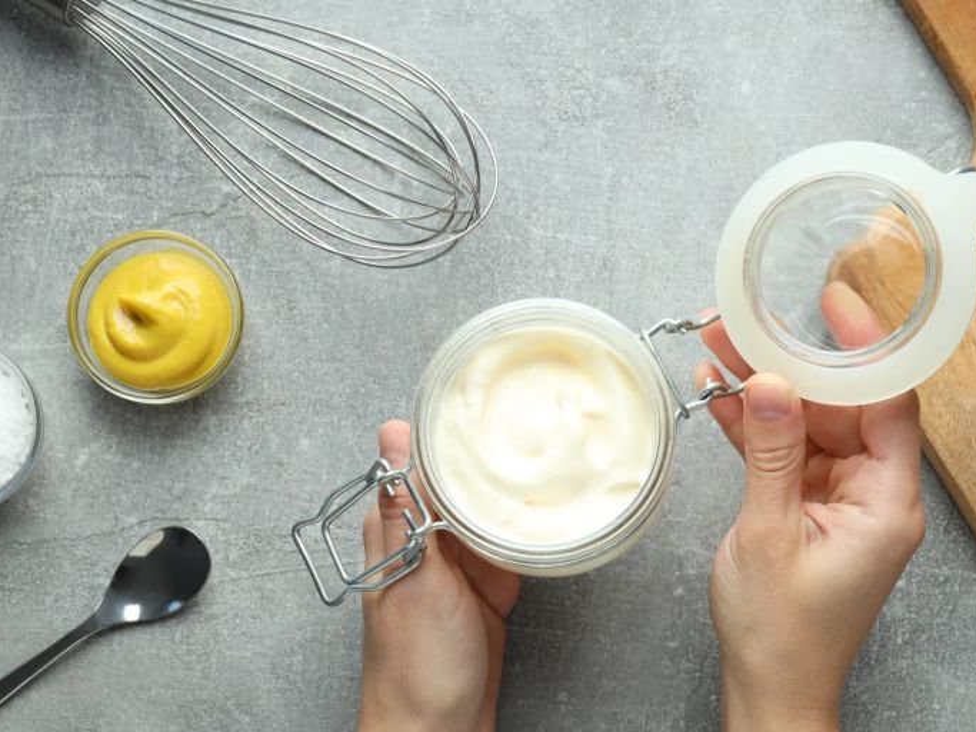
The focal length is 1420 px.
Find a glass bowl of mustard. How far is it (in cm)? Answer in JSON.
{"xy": [155, 318], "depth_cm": 56.4}
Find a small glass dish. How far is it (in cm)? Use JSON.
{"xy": [99, 275], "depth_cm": 58.9}
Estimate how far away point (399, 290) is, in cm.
60.1
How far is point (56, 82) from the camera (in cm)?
60.5
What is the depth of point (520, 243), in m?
0.600
